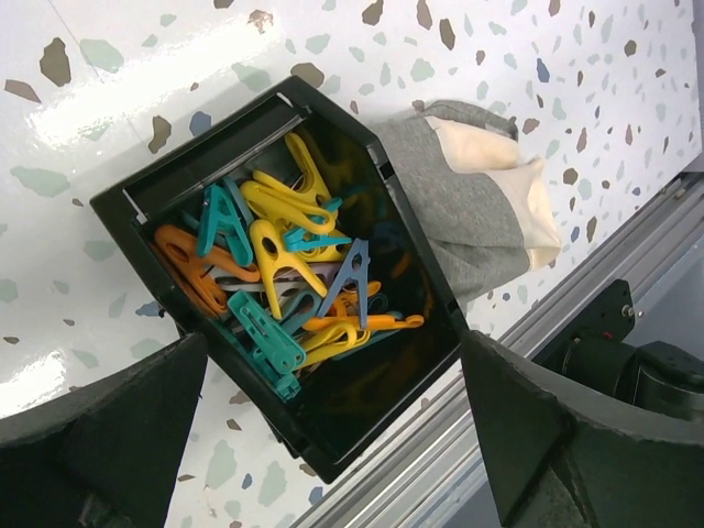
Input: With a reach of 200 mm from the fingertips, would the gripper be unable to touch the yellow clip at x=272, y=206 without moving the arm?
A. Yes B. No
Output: B.
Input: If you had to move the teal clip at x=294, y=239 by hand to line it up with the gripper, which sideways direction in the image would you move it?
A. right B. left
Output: A.
